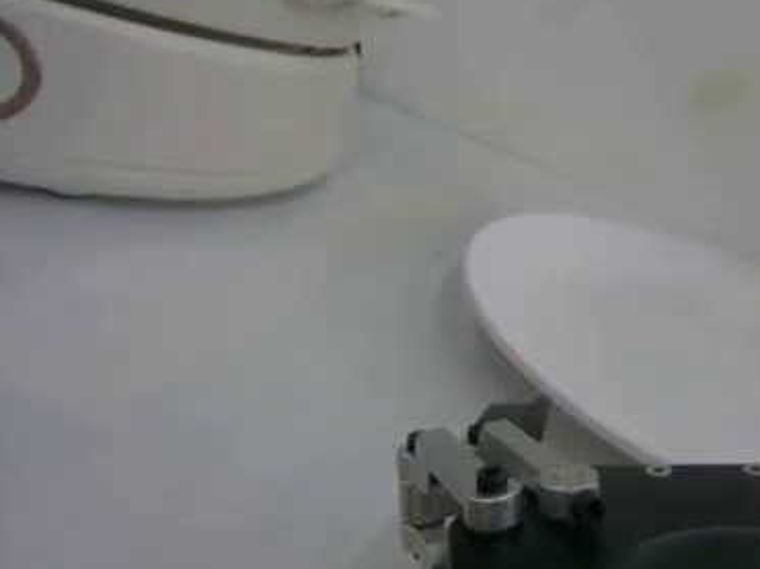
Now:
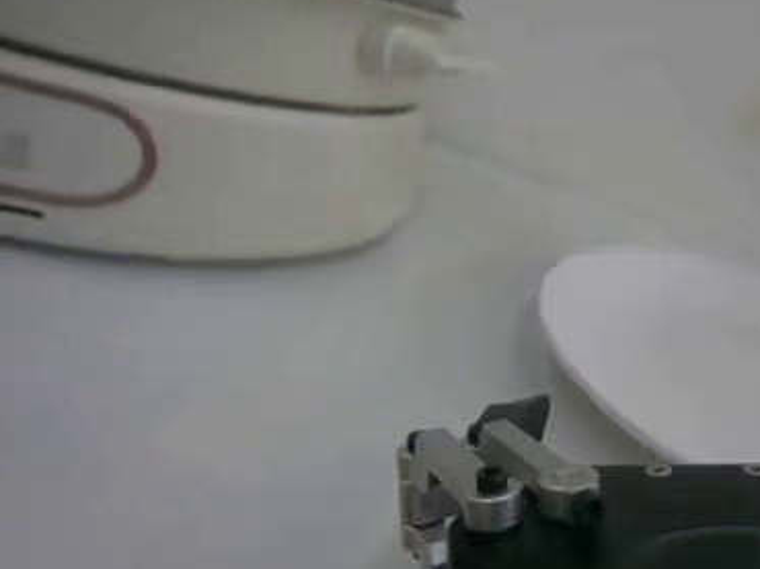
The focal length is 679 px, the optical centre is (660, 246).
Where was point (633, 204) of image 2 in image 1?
[581, 176]
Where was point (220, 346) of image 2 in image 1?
[106, 284]
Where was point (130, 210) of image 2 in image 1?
[7, 131]
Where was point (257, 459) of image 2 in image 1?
[132, 402]
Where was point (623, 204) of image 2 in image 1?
[570, 176]
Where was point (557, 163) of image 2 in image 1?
[505, 130]
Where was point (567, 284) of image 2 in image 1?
[500, 246]
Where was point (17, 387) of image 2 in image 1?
out of view
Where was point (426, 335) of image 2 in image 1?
[342, 288]
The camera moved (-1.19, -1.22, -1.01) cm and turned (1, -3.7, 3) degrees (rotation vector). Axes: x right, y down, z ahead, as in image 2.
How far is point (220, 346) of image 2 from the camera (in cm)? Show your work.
In image 1: (106, 284)
Lens distortion: too large to triangulate
Estimated depth ≈ 28.7 cm
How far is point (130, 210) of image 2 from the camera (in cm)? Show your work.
In image 1: (7, 131)
Lens distortion: too large to triangulate
Estimated depth ≈ 30.0 cm
